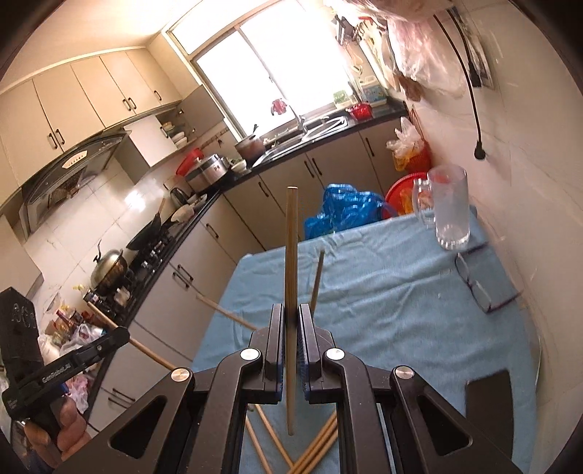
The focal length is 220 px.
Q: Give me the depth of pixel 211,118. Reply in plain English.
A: 5.6 feet or so.
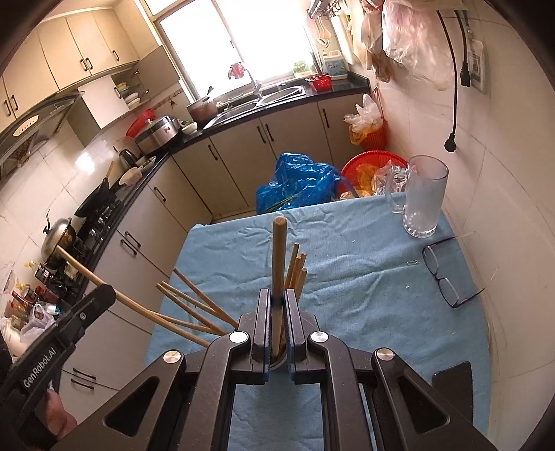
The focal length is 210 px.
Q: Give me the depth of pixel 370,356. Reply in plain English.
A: 0.2 feet or so.
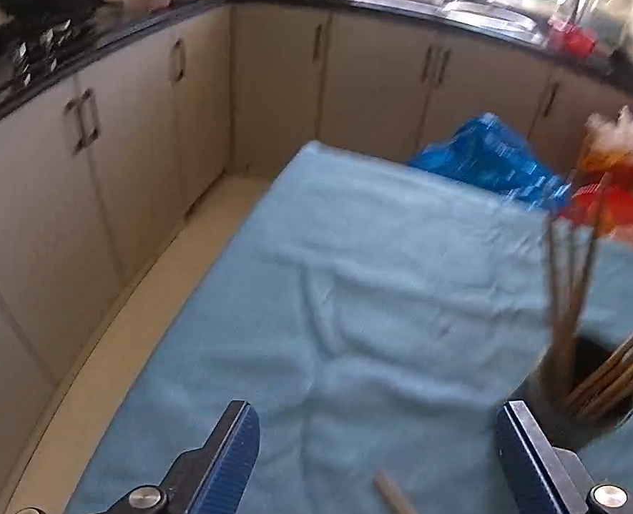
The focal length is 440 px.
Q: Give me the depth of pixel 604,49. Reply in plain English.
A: 4.4 feet or so.
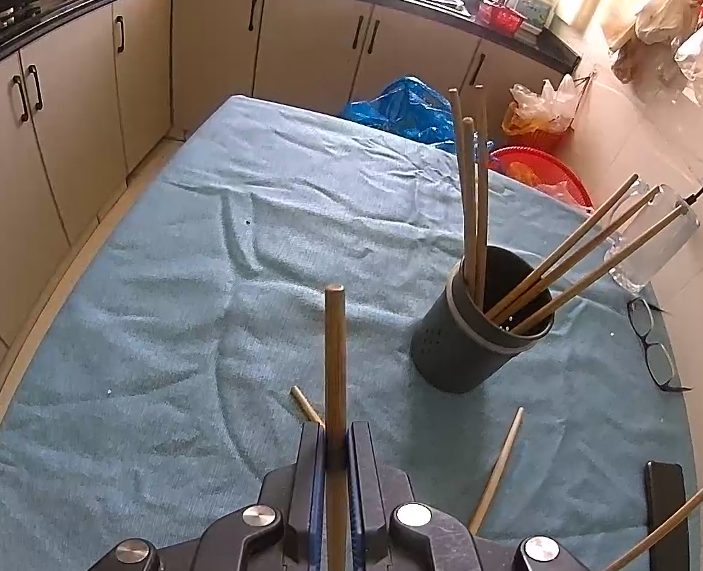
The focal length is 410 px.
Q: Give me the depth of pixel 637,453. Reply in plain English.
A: 1.1 feet or so.
